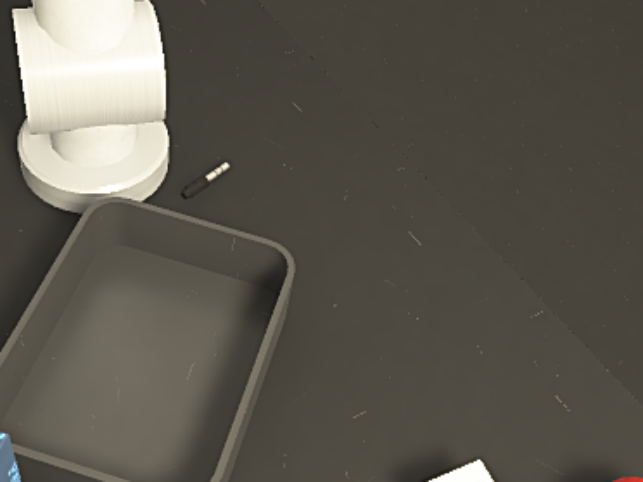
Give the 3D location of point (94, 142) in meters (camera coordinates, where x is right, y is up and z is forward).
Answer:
(-0.196, 0.085, 0.765)

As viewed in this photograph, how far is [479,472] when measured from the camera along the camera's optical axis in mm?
640

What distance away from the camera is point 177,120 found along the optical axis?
0.89 meters

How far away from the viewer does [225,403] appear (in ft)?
2.28

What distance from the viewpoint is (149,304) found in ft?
2.44

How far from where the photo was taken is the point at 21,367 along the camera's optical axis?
66.6 cm

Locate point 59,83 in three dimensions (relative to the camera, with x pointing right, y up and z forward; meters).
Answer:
(-0.206, 0.124, 0.698)

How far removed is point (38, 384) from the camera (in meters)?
0.68

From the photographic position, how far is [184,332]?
0.73 m

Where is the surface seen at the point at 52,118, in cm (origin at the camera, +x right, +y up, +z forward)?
(-21.7, 9.9, 71.6)

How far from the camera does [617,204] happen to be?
209.7 centimetres

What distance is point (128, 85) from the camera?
2.351 ft
